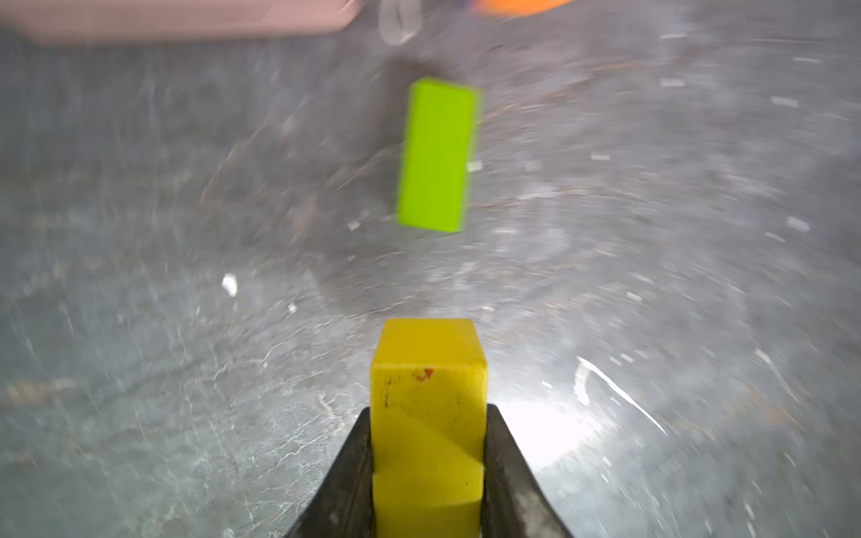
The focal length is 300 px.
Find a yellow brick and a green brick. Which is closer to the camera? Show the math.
Yellow brick: pixel (428, 368), depth ≈ 7.0 cm
Green brick: pixel (444, 114), depth ≈ 13.1 cm
Depths: 7.0 < 13.1
Closer: yellow brick
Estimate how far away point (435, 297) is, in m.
0.166
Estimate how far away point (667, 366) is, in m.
0.179
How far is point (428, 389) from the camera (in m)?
0.071
